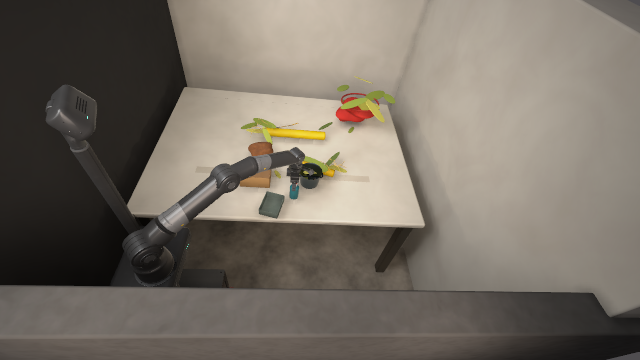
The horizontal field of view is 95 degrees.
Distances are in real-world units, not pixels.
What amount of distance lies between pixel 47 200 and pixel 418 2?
259.6cm

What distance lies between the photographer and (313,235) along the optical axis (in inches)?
97.31

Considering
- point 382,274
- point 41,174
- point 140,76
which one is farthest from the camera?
point 382,274

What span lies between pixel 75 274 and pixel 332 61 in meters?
2.302

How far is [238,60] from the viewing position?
2.575 metres

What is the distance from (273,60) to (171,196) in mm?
1522

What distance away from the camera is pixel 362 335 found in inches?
31.38

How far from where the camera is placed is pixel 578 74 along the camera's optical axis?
1.058 metres

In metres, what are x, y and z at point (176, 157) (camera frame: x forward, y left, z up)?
(1.871, 0.908, 0.142)

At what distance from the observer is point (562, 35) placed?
112.9 cm

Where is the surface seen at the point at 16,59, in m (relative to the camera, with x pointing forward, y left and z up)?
(1.029, 1.056, 0.419)

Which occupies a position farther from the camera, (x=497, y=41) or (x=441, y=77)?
(x=441, y=77)

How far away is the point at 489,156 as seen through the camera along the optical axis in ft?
4.915

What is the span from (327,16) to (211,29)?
93.5 centimetres

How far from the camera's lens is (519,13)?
1352 mm

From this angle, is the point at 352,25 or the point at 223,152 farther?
the point at 352,25

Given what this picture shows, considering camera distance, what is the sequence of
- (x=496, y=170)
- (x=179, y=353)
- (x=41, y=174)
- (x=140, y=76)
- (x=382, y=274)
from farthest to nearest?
1. (x=382, y=274)
2. (x=140, y=76)
3. (x=496, y=170)
4. (x=41, y=174)
5. (x=179, y=353)

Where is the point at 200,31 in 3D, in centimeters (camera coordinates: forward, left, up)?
(238.3, 96.3, 119.7)

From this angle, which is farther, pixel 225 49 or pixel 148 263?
pixel 225 49

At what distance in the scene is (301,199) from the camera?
1.774m

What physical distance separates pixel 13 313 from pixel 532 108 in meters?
1.845

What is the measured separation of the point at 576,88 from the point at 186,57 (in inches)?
104.04

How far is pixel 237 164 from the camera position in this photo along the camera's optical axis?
4.158ft
